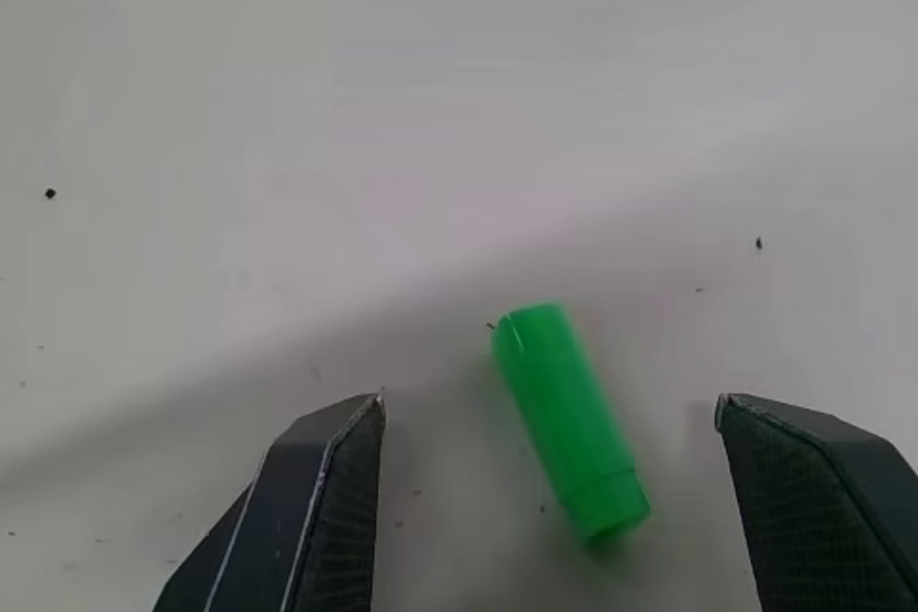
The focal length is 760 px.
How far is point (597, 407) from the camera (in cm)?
10.7
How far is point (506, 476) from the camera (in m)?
0.11
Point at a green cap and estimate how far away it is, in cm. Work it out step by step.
Position in the image: (586, 455)
Edge pixels: (519, 310), (620, 534)
Apparent span = sqrt((620 - 519)^2 + (534 - 310)^2) = 246 px
Actual span ≈ 3.6 cm
Depth = focal length * actual span / apparent span = 760 * 3.6 / 246 = 11.1 cm
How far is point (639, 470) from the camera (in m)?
0.11
